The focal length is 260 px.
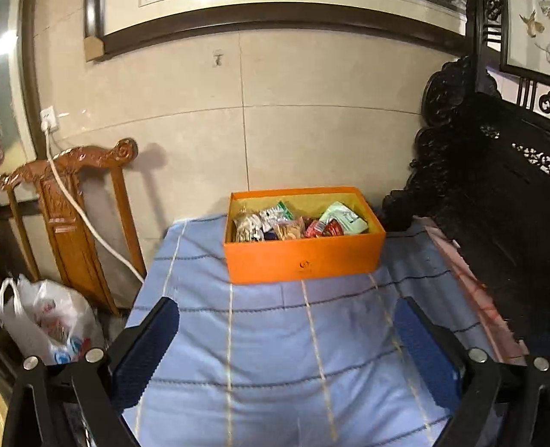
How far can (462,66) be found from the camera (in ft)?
1.422

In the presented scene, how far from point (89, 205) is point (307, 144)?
72.5cm

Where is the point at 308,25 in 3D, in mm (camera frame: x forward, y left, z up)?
(482, -71, 459)

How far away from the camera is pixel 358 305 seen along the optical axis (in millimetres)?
493

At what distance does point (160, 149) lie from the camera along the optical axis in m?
0.643

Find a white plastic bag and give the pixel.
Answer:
[41,321]

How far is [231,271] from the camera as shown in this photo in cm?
53.5

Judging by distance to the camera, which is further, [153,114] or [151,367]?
[153,114]

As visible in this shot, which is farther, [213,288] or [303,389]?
[213,288]

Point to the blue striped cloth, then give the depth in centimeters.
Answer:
(273, 373), 38.6 centimeters

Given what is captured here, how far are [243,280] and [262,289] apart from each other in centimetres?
4.4

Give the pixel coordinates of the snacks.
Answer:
(299, 222)

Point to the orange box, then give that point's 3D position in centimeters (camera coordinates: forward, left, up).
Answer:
[305, 255], at (52.0, -6.1, -6.3)

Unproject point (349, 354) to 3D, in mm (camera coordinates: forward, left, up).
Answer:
(403, -127, -226)

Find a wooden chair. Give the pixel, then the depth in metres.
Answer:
(75, 251), 0.639 metres

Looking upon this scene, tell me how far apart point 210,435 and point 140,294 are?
349 millimetres

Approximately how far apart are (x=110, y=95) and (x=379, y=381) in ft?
2.882

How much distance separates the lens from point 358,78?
0.553 m

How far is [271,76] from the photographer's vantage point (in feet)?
1.819

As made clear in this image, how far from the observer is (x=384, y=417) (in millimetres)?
295

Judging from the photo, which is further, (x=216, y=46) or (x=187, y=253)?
(x=187, y=253)

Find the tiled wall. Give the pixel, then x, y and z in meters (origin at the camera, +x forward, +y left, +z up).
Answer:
[312,124], at (0.620, -0.091, 0.247)

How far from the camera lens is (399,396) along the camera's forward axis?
31.9 cm
